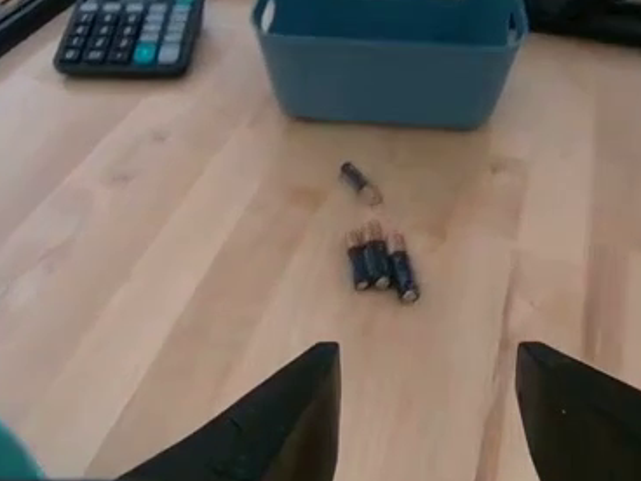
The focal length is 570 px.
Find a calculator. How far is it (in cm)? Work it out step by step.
Position in the image: (133, 30)
Opposite edges: (71, 14), (200, 18)
Apparent span = √((200 − 71)² + (18 − 14)²) = 129 px
Actual span ≈ 12.0 cm
Distance from the camera = focal length × actual span ÷ apparent span = 570 × 12.0 ÷ 129 = 53.0 cm
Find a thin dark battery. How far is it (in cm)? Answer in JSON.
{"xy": [403, 276], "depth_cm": 35.0}
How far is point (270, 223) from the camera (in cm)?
39.1
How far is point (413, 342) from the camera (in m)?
0.332
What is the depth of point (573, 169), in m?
0.436
